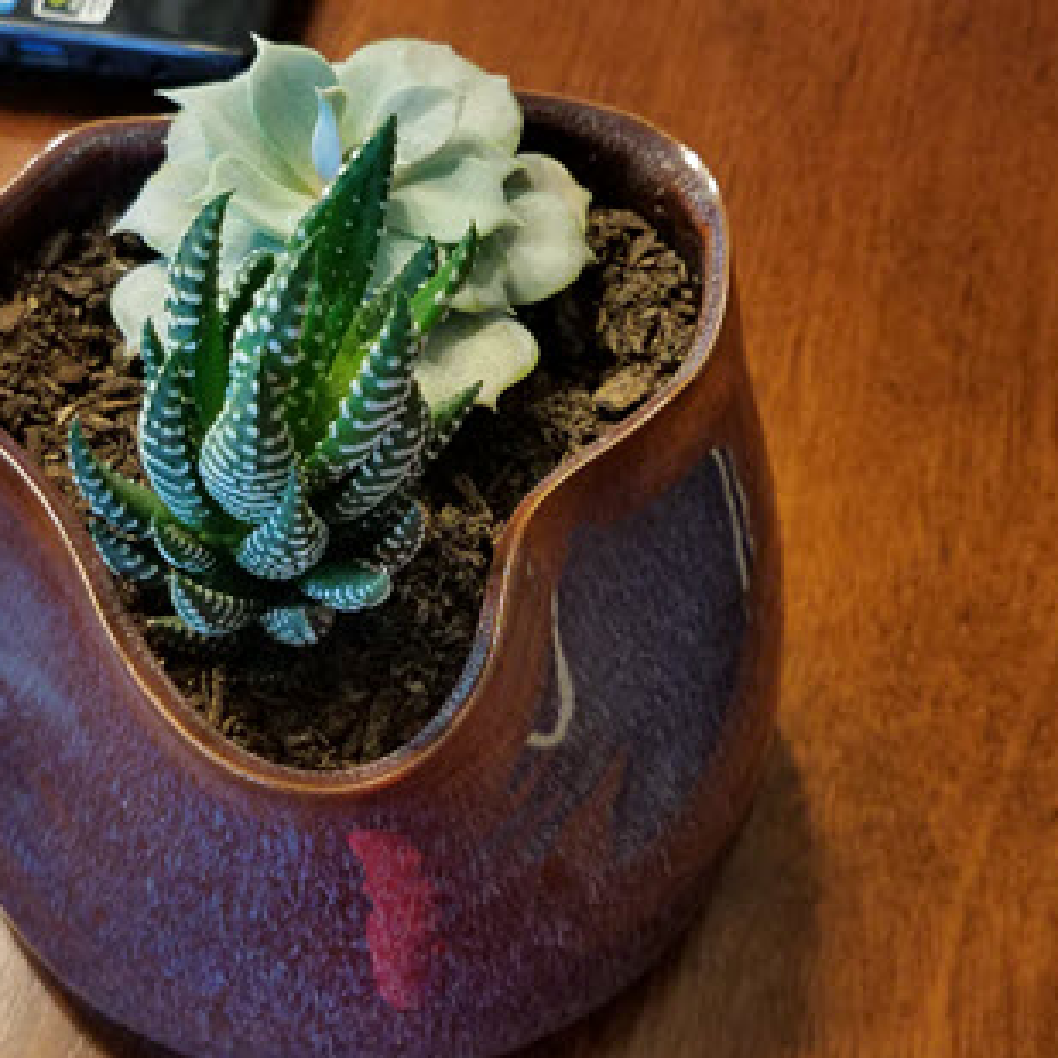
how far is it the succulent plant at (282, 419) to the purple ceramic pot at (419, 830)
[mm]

59 mm

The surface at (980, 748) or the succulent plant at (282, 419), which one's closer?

The succulent plant at (282, 419)

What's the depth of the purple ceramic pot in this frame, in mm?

380 mm

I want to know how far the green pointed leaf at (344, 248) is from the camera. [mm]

392 mm

